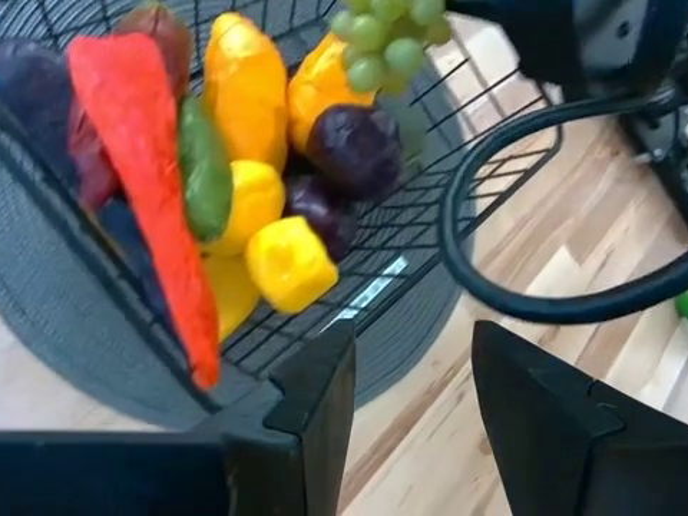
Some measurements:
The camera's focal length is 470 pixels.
To bring the red chili @ x=121, y=80 into the middle of the view after focusing on the plum @ x=353, y=145, should I tell the operator to pan left or right?
Answer: Left
If the red chili @ x=121, y=80 is nudged a bit to the left in the camera view, does the horizontal gap between it and the plum @ x=353, y=145 shrink?
Answer: No
